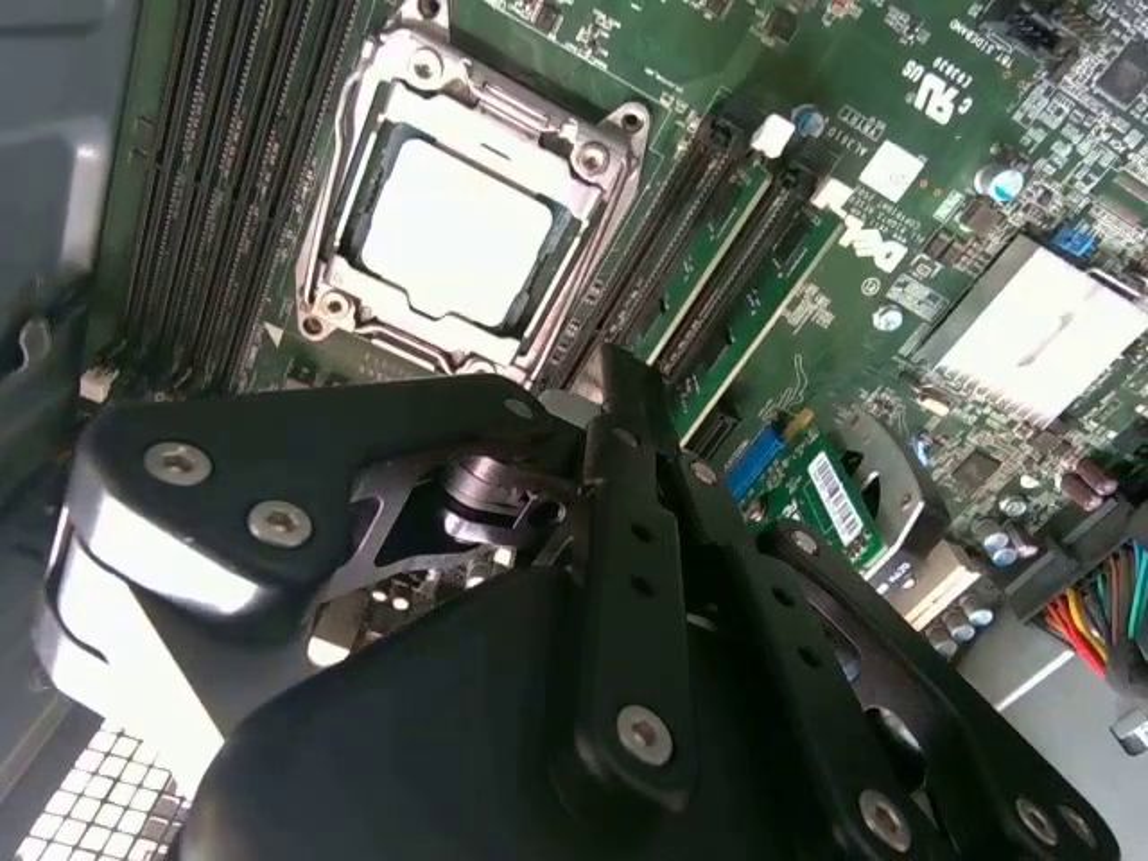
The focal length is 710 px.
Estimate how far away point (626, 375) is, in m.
0.155
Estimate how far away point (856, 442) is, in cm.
19.4
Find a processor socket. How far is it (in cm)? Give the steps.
Position in the image: (472, 210)
Endpoints: (331, 172), (609, 245)
Span in the image = sqrt((609 - 331)**2 + (245 - 172)**2) = 287 px
Physical span ~ 7.7 cm
Depth = focal length * physical span / span in the image = 710 * 7.7 / 287 = 19.0 cm
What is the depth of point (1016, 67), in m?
0.175
